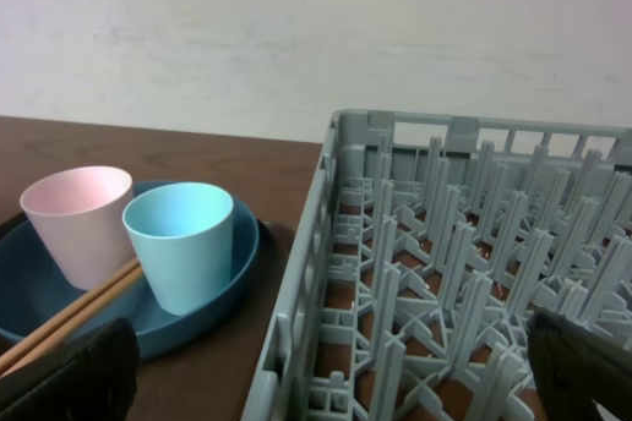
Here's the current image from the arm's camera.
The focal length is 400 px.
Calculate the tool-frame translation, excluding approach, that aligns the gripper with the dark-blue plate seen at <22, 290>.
23.4 centimeters left, then 11.6 centimeters down.
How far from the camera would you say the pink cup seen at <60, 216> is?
27.3 centimeters.
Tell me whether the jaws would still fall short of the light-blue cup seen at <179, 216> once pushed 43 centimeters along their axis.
No.
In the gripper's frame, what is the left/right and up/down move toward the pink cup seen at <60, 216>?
18.4 centimeters left, then 5.0 centimeters down.
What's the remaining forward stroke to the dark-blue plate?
17.5 centimeters.
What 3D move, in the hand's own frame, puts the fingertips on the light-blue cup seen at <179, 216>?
11.6 centimeters left, then 6.8 centimeters down, then 20.9 centimeters forward.
